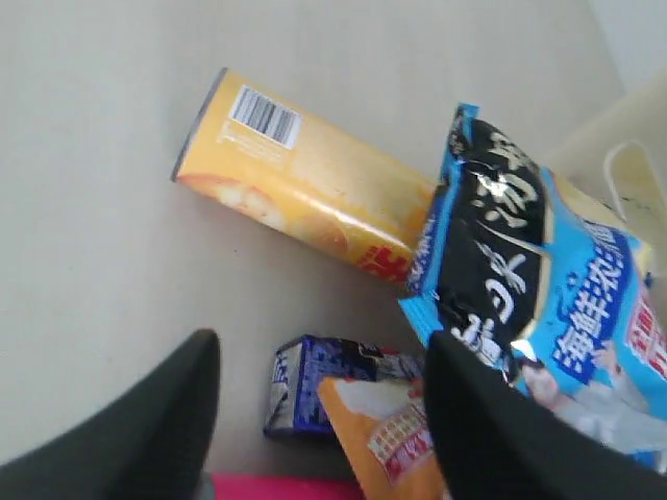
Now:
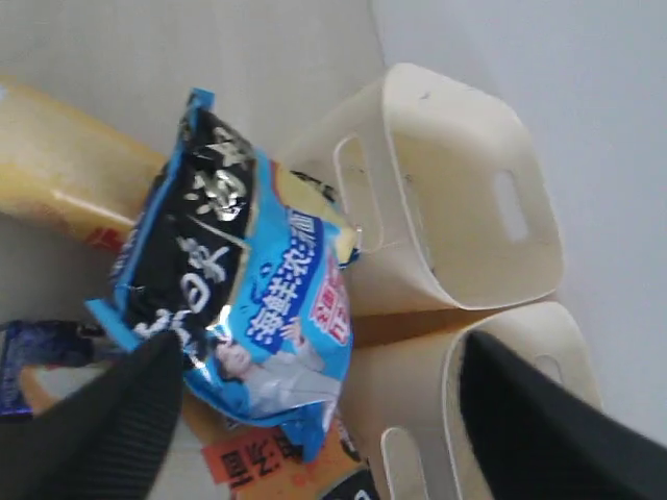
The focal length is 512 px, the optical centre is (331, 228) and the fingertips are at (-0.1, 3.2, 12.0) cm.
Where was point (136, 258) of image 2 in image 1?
[437, 262]
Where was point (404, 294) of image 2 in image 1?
out of view
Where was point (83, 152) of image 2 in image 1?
[360, 171]
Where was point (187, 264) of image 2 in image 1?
[490, 269]
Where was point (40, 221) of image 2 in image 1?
[320, 241]
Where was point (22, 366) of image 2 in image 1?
[320, 378]
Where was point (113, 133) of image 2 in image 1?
[382, 155]
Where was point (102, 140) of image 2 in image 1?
[374, 159]
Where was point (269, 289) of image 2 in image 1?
[576, 304]
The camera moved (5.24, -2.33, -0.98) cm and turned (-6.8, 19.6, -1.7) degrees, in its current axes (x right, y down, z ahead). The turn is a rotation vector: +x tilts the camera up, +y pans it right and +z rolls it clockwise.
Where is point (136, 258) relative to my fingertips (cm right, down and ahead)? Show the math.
In image 1: (437, 262)
Lens distortion: small
Corrected for the turn = (437, 262) rotated by (6.8, -19.6, 1.7) degrees = (260, 201)
Parallax in x = 260 - 136 = 124 px
Pixels from centre = 260 - 331 = -71 px
Depth = (focal length * move right - pixels from centre * move ahead) / parallax = (512 * 5.24 - (-71) * (-0.98)) / 124 = (2682.88 - 69.58) / 124 = 2613.3 / 124 = 21.1 cm
Right of the camera = (x - centre x) * depth / focal length = (136 - 331) * 21.1 / 512 = -8.0 cm
Down from the camera = (y - centre y) * depth / focal length = (258 - 228) * 21.1 / 512 = 1.2 cm
From the fingertips = (right, down, depth) - fingertips = (-8.0, 1.2, 21.1) - (-0.1, 3.2, 12.0) = (-7.9, -2.0, 9.1) cm
If I closed now, would that point be between the fingertips? no
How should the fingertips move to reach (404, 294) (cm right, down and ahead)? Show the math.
In image 1: out of view, so can't triangulate
Depth ~ 34.3 cm
Right of the camera = (x - centre x) * depth / focal length = (404 - 331) * 34.3 / 512 = 4.9 cm
Down from the camera = (y - centre y) * depth / focal length = (294 - 228) * 34.3 / 512 = 4.4 cm
From the fingertips = (right, down, depth) - fingertips = (4.9, 4.4, 34.3) - (-0.1, 3.2, 12.0) = (5.0, 1.2, 22.3) cm
If I closed now, would that point be between the fingertips? no
